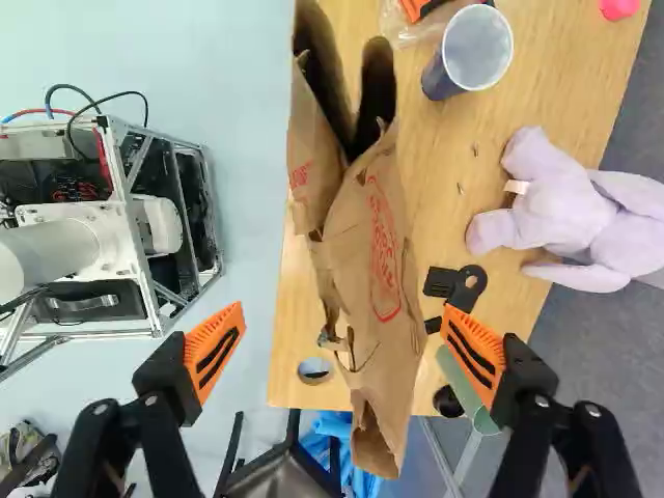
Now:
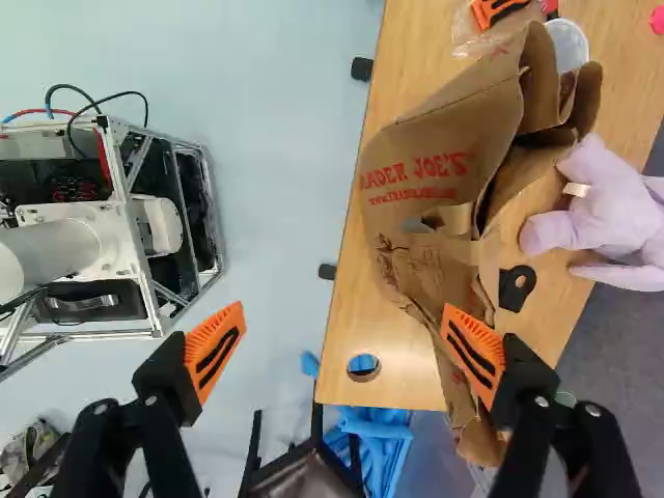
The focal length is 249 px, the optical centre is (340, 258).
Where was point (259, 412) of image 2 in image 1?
[241, 413]
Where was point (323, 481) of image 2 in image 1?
[297, 482]
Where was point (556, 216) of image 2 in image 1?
[499, 214]
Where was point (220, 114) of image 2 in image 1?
[188, 114]
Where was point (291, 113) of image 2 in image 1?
[259, 112]
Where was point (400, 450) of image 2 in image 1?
hidden
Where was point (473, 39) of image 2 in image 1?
[404, 31]
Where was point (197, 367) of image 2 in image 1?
on the gripper
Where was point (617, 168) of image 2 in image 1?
[558, 163]
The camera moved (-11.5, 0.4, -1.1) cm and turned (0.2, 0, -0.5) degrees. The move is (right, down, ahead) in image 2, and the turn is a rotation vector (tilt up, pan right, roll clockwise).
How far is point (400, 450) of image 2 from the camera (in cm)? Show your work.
In image 1: hidden, so can't triangulate
Estimated depth: about 139.5 cm
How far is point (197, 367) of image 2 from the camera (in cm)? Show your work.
In image 1: it moves with the camera, so can't triangulate
Estimated depth: about 12.3 cm
